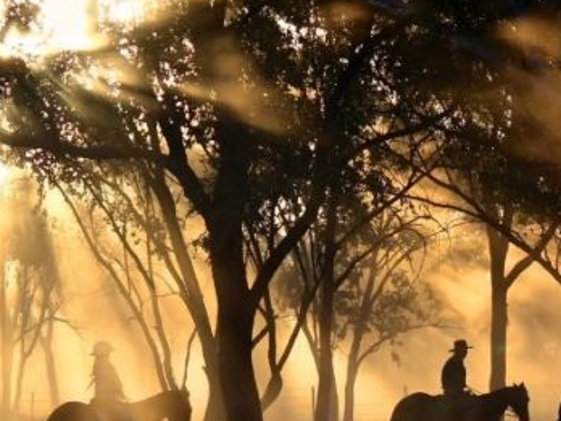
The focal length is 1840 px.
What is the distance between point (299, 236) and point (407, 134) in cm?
289

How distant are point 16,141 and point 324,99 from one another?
5119mm

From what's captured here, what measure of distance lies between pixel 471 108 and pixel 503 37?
13.7 feet

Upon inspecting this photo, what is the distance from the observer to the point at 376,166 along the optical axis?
3313 centimetres

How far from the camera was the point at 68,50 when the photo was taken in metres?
28.4

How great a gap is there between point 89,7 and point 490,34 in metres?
6.81

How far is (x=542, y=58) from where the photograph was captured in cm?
2619

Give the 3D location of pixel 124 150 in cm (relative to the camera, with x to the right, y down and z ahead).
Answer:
(-242, -93, 2864)

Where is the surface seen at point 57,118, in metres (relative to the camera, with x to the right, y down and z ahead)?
(-3.46, -1.42, 28.56)

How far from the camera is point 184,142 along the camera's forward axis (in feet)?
96.9

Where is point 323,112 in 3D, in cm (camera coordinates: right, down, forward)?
(68, -156, 2933)

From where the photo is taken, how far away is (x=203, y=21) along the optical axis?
29.0 meters

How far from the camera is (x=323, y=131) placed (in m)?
28.8

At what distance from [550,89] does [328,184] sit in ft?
14.4

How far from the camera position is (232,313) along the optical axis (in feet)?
98.7

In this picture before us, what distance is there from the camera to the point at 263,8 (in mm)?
29420

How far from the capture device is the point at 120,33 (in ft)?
94.7
